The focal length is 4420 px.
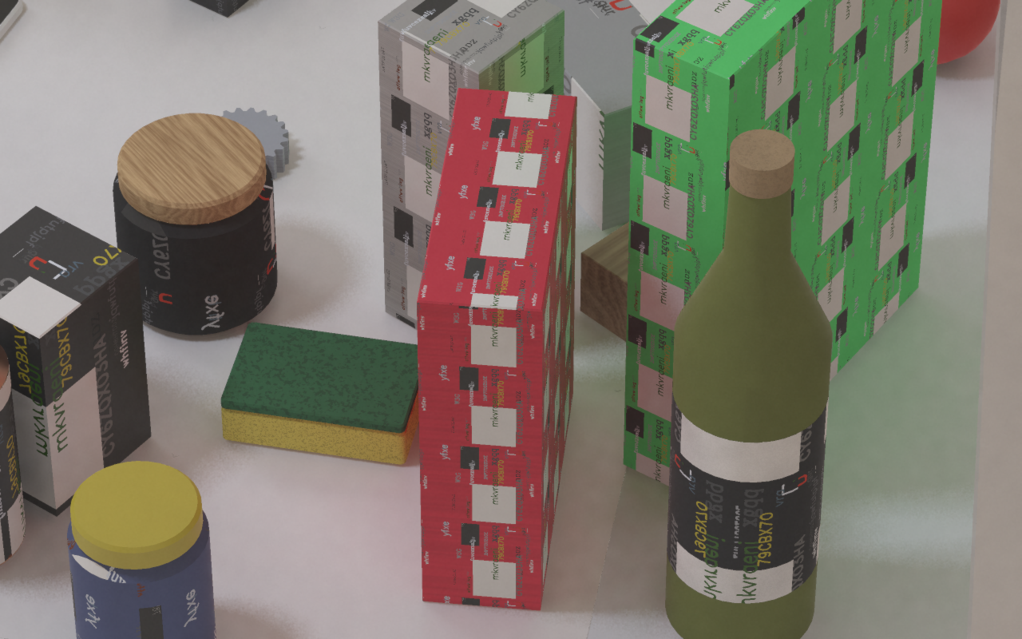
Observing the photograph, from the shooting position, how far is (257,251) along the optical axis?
236.9 cm

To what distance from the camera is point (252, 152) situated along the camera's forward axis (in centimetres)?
236.2

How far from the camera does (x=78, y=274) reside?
7.351ft

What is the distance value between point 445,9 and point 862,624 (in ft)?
1.250

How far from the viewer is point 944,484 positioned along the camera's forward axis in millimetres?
2309

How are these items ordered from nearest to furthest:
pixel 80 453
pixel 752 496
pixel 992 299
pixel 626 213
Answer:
pixel 752 496, pixel 80 453, pixel 626 213, pixel 992 299

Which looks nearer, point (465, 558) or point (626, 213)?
point (465, 558)

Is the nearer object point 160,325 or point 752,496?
point 752,496

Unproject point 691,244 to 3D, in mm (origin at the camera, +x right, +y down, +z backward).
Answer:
(90, -37, -2188)

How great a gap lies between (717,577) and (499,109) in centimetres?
25.9

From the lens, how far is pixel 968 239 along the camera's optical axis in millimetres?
2454

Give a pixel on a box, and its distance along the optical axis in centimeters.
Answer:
(71, 354), 223.6 centimeters

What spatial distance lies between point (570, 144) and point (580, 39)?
258 mm

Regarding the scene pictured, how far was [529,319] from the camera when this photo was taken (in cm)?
210.7

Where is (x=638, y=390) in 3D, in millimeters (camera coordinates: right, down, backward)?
(66, 37, -2277)

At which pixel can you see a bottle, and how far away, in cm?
[749, 420], 210.6 cm

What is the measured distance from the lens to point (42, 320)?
7.266 ft

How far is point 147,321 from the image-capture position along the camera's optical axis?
2392 mm

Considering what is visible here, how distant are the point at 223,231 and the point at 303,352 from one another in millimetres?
77
